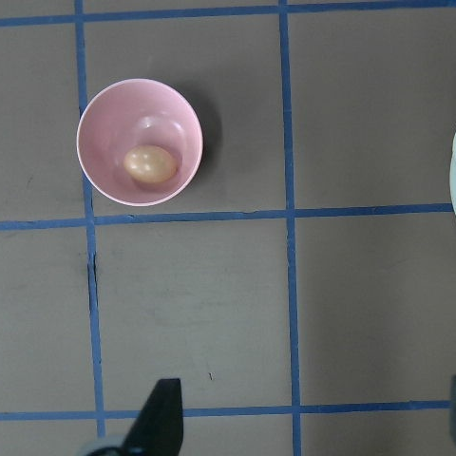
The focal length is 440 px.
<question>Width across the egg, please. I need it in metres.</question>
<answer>approx. 0.060 meters</answer>
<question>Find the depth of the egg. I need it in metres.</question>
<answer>approx. 0.485 meters</answer>
